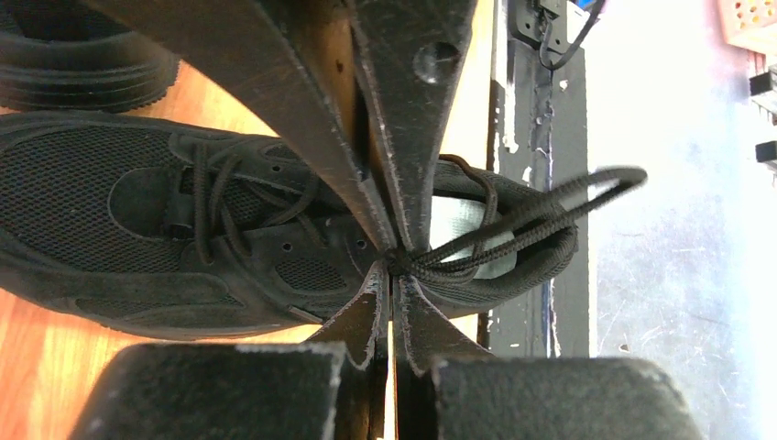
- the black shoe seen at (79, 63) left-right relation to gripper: left
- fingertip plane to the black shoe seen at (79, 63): 7 cm
